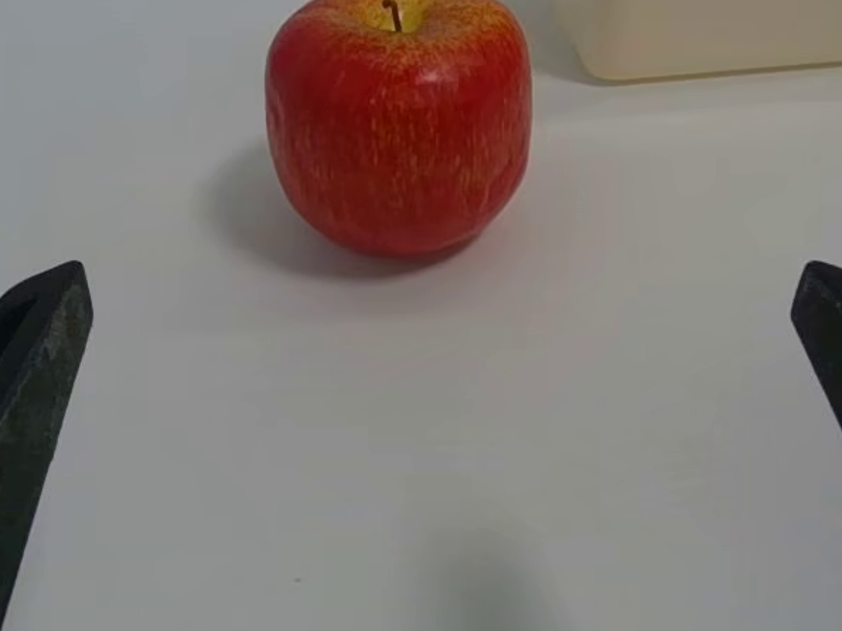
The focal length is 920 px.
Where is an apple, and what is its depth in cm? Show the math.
Location: (396, 57)
Endpoints: (268, 119), (529, 119)
Span in pixels = 529 − 268 = 261 px
Real span ≈ 7.1 cm
Distance = focal length × real span / span in pixels = 920 × 7.1 / 261 = 25.0 cm
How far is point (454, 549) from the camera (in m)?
0.198
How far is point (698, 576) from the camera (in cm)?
18.9
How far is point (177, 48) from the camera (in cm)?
39.4
